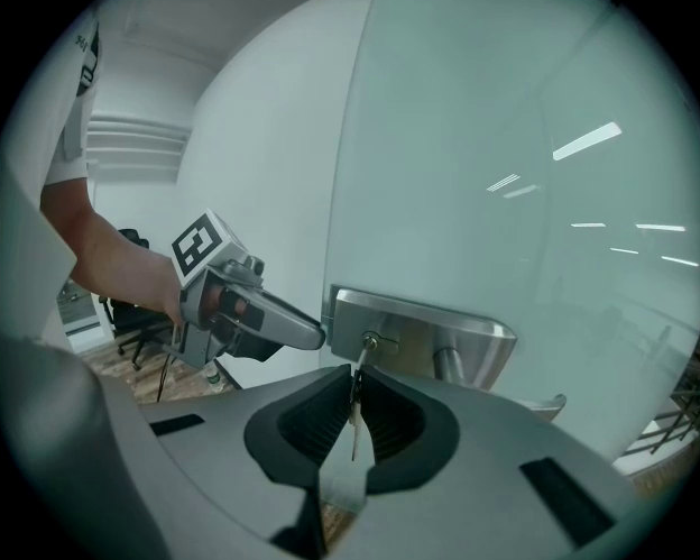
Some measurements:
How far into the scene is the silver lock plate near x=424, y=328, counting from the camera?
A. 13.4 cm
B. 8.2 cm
A
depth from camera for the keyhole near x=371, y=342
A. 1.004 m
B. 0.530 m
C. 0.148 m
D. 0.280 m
C
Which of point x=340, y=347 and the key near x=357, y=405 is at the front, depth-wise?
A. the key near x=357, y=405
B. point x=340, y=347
A
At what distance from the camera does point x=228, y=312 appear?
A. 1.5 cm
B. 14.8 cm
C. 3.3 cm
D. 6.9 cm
B
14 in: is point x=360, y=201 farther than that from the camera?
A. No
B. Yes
A
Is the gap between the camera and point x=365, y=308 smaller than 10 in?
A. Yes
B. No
A
